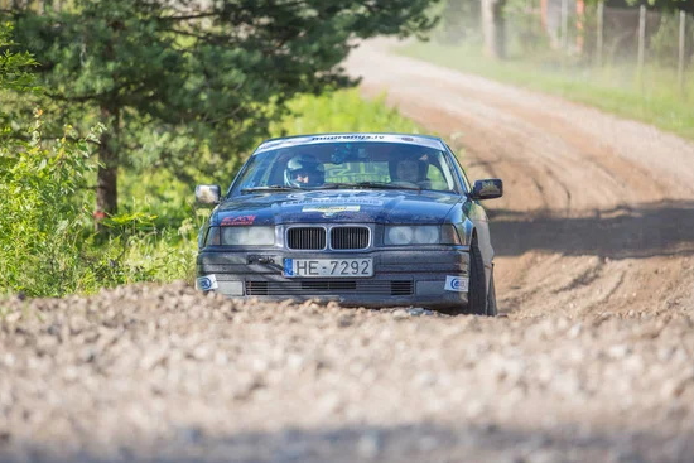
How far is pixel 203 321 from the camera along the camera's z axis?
1394 centimetres

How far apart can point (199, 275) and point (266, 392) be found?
6.86 meters

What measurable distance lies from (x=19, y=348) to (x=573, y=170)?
3049 centimetres

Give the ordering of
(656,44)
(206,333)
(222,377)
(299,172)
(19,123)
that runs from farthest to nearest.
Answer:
(656,44)
(19,123)
(299,172)
(206,333)
(222,377)

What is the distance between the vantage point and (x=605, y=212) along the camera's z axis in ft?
112

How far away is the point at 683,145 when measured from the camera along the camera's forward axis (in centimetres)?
4679

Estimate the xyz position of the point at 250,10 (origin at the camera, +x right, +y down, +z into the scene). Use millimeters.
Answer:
(-1265, -2894, 30260)

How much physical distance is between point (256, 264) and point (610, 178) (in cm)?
2430

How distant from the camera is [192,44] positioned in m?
30.5

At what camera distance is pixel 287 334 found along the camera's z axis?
12.5 metres

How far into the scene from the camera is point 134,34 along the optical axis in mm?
26900

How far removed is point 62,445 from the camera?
8633 mm

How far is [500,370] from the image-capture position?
10.2m

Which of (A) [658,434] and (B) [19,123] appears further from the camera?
(B) [19,123]

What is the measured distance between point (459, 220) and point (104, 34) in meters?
10.7

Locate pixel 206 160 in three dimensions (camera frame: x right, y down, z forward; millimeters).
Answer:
(-1846, -927, 30294)

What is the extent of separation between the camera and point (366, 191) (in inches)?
703

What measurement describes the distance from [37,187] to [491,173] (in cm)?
2333

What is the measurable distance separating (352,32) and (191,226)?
982 centimetres

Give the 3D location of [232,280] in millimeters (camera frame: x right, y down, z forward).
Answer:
(-814, 351, 16468)

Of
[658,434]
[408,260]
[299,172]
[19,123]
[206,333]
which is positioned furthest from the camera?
[19,123]

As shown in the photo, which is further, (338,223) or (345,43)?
(345,43)

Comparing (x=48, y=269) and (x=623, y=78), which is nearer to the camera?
(x=48, y=269)
